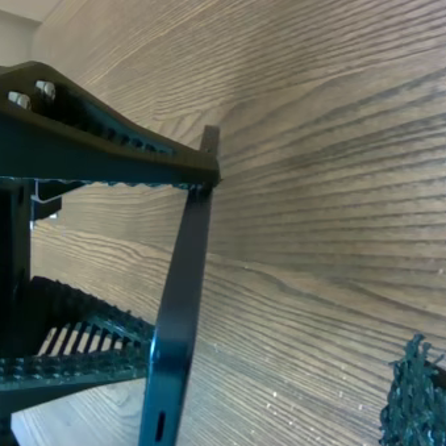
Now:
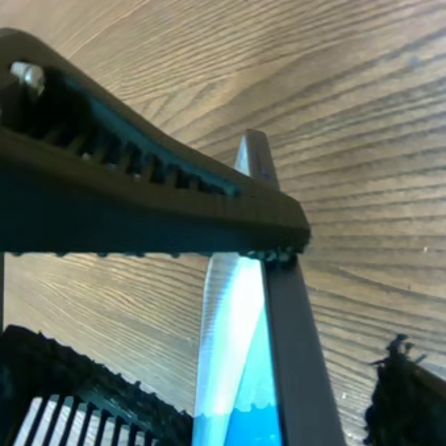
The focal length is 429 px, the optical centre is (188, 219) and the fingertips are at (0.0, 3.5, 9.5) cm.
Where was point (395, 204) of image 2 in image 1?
[412, 227]
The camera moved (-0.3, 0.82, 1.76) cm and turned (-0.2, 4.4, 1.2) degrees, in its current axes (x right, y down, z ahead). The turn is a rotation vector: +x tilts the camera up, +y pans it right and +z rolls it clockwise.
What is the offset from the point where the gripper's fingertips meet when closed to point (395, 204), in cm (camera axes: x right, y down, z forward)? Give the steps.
In image 1: (412, 227)
Lens distortion: small
With the camera's turn undone = (412, 227) rotated by (0.2, -4.4, -1.2) degrees = (372, 221)
Shift in x = 372 - 395 = -23 px
Pixels from centre = 372 - 188 = 184 px
Depth = (focal length * move right - pixels from centre * move ahead) / shift = (429 * (-0.3) - 184 * 1.76) / (-23) = (-128.7 - 323.84) / (-23) = -452.54 / (-23) = 19.7 cm
Right of the camera = (x - centre x) * depth / focal length = (395 - 188) * 19.7 / 429 = 9.5 cm
Down from the camera = (y - centre y) * depth / focal length = (204 - 219) * 19.7 / 429 = -0.7 cm
Offset = (right, down, depth) - fingertips = (9.5, -0.7, 19.7) - (0.0, 3.5, 9.5) = (9.5, -4.2, 10.2) cm
Would the fingertips close on that exact spot? no
